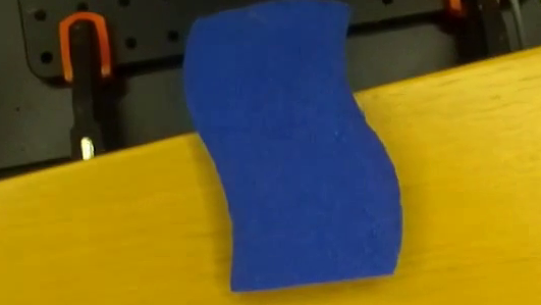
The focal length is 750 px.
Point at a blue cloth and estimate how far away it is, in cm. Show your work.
Position in the image: (304, 165)
Edges: (259, 4), (326, 282)
Apparent span = √((326 − 259)² + (282 − 4)²) = 286 px
True span ≈ 11.4 cm
Depth = focal length × true span ÷ apparent span = 750 × 11.4 ÷ 286 = 29.9 cm
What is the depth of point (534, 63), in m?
0.306
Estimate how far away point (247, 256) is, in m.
0.292
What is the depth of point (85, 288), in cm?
31.4
